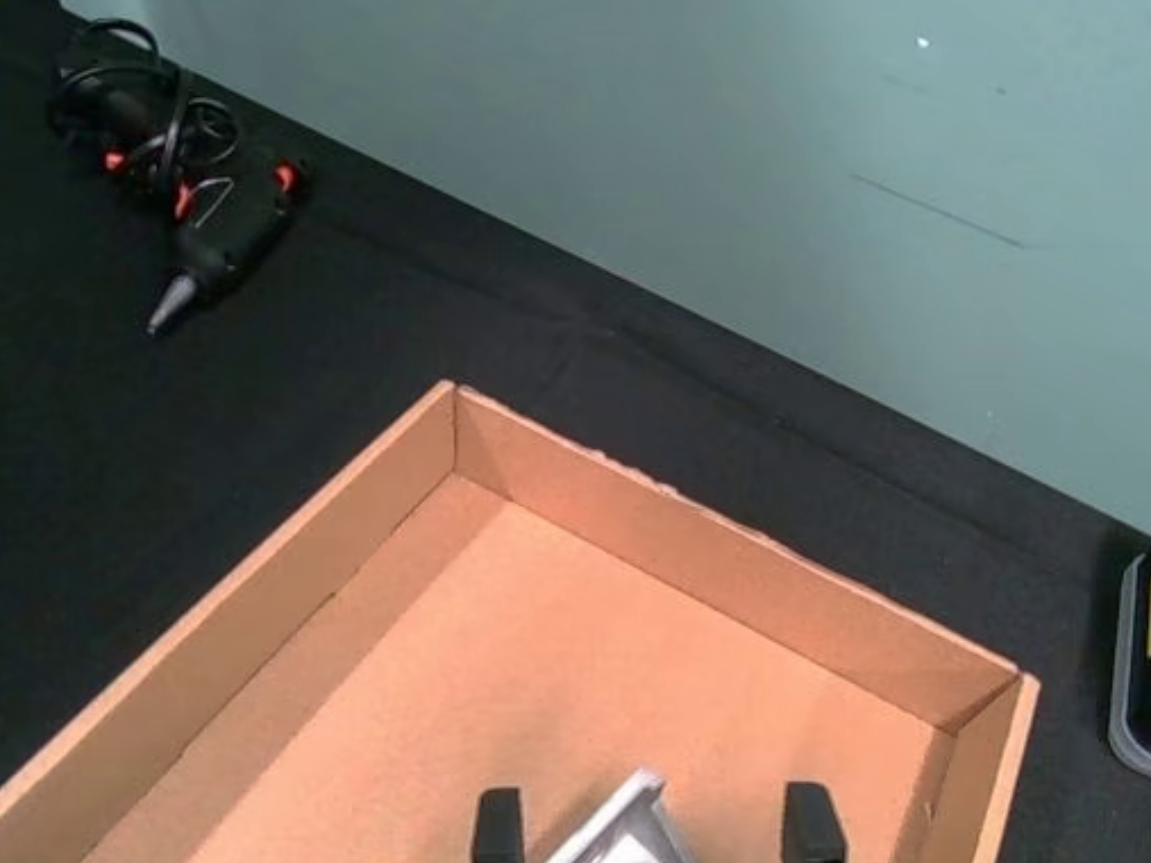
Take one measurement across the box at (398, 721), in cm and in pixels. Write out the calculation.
True size ≈ 24.8 cm
Edge pixels: (37, 757), (1007, 663)
Size in pixels = sqrt((1007 - 37)^2 + (757 - 663)^2) = 975 px
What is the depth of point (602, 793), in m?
0.250
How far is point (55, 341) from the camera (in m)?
0.333
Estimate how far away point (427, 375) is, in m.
0.349
